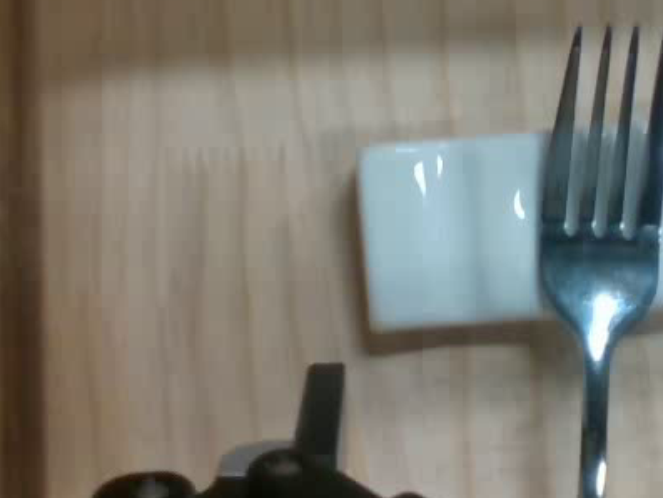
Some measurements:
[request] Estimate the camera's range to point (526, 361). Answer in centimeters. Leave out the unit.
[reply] 25.0
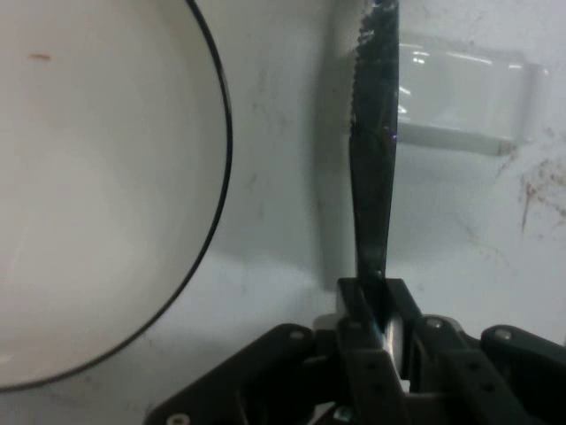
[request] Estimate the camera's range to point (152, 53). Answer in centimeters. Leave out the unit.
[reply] 20.7
